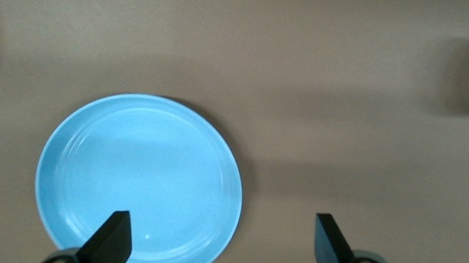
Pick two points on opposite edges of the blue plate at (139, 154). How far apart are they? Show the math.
Real span ~ 20.1 cm
Edge pixels: (53, 133), (228, 242)
Span in pixels = sqrt((228 - 53)**2 + (242 - 133)**2) = 206 px
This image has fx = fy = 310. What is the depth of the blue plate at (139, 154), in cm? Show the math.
Distance = focal length * real span / span in pixels = 310 * 20.1 / 206 = 30.2 cm
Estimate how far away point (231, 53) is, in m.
0.307
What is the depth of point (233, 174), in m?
0.309
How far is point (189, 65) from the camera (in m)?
0.308
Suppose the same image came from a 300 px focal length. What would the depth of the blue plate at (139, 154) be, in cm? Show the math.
Distance = focal length * real span / span in pixels = 300 * 20.1 / 206 = 29.3 cm
